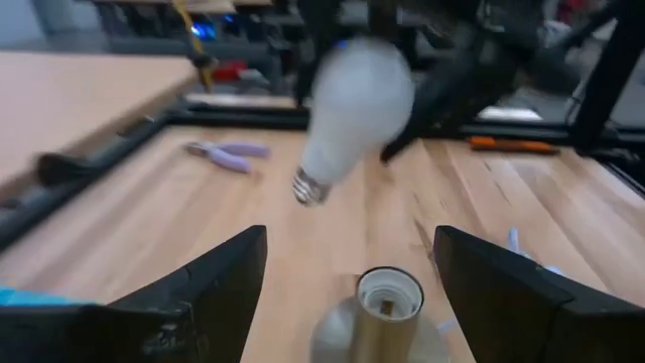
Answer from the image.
Q: Down or up in the picture: which way must the bulb at pixel (355,105) go to end up at the socket at pixel (388,296)?
A. up B. down
A: B.
Q: in the photo, which way should the gripper shift sideways to get in line with the socket at pixel (388,296)?
A. left B. right
A: B.
Q: Does pushing the gripper 2 in ahead make its fingertips overshoot the bulb at pixel (355,105)?
A. Yes B. No
A: B.
